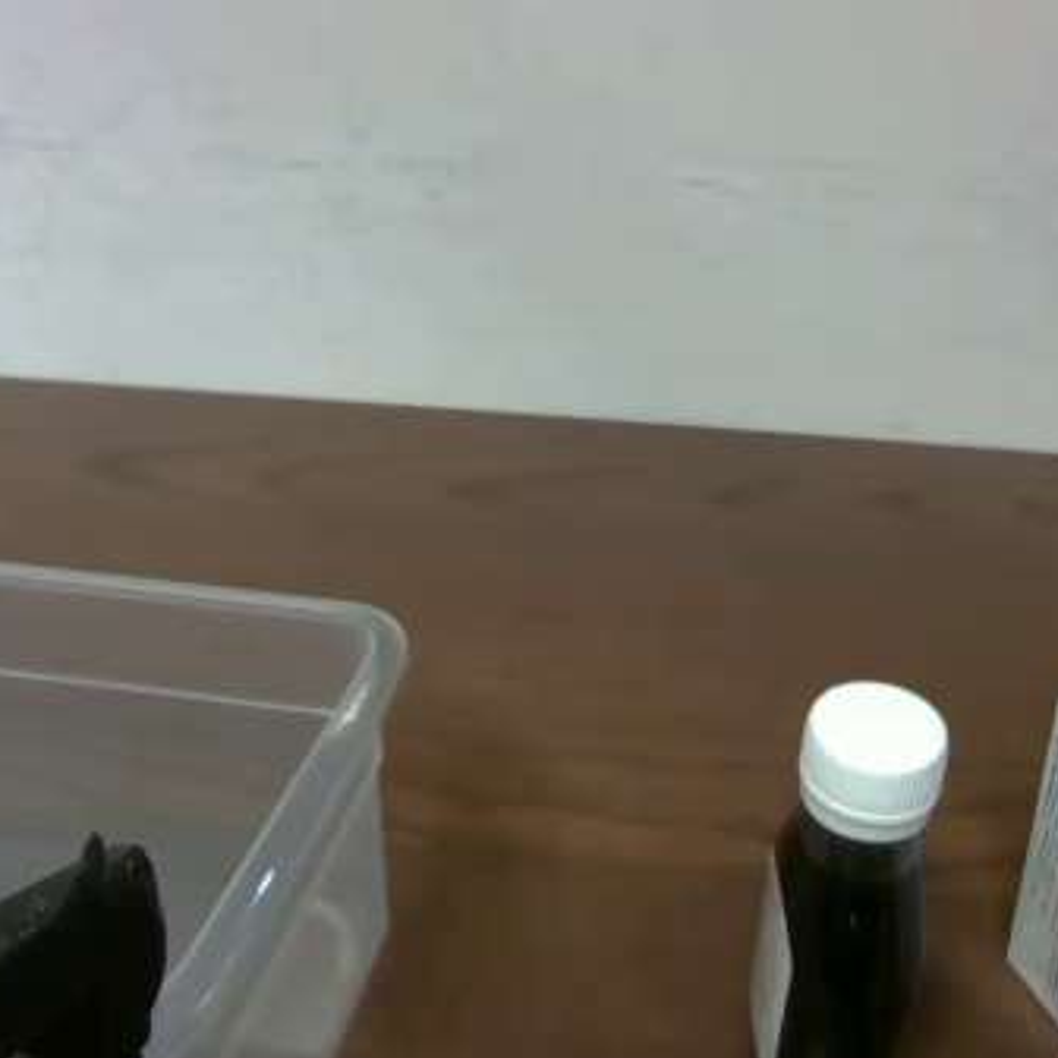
Question: If the left half of the photo were blacked out, could you still see the white cap at (873, 744)?
Answer: yes

Question: Is the white cap at (873, 744) lost if only the right half of the frame is kept?
Answer: no

Question: Right or left: which direction should I push the dark bottle at (845, 880) to widen its gap from the photo's centre line?
Answer: right

